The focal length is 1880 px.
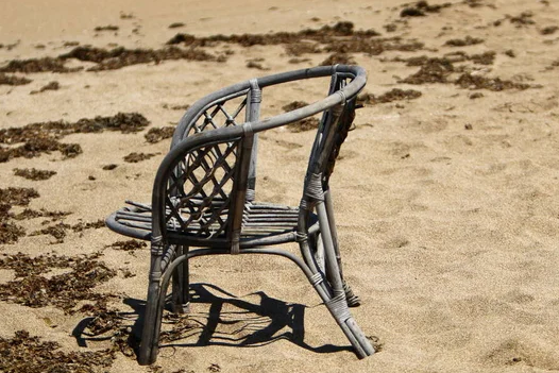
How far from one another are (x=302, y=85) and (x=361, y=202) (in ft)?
16.3

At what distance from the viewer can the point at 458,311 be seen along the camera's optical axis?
288 inches

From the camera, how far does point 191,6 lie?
2560 centimetres

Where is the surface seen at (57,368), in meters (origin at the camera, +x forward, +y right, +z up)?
(6.51, -0.77, -0.63)

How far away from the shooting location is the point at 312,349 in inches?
273

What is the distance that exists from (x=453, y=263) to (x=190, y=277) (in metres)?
1.18

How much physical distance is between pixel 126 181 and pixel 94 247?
202 cm

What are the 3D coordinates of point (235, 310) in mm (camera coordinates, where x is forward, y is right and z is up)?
(7726, -181, -510)

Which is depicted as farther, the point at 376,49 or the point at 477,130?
the point at 376,49

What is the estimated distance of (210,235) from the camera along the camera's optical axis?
261 inches

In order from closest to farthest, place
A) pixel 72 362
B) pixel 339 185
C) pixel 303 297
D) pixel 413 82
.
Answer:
pixel 72 362 → pixel 303 297 → pixel 339 185 → pixel 413 82

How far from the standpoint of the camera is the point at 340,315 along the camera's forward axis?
6.74 metres

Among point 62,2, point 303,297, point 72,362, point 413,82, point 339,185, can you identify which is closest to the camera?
point 72,362

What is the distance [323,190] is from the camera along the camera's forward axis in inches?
276

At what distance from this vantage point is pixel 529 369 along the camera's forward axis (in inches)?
242

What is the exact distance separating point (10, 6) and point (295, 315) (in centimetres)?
2073

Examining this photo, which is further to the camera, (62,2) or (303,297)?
(62,2)

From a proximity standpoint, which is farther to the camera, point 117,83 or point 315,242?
point 117,83

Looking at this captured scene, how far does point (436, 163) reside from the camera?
36.6ft

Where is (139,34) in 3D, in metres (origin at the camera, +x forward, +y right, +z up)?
(21.11, -1.57, 1.70)

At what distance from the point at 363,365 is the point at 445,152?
5205 millimetres

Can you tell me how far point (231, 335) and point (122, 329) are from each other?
42 cm

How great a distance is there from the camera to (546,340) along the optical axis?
659 centimetres
